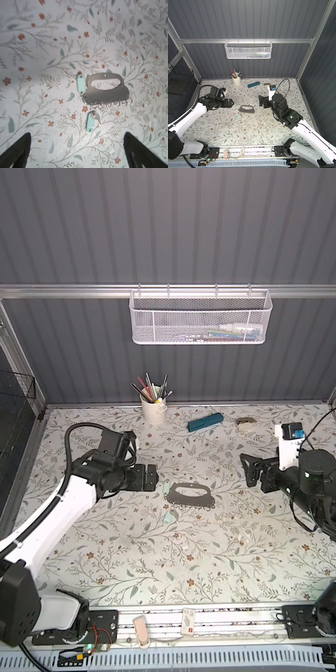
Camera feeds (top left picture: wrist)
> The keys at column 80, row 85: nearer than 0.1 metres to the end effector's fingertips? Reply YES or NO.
NO
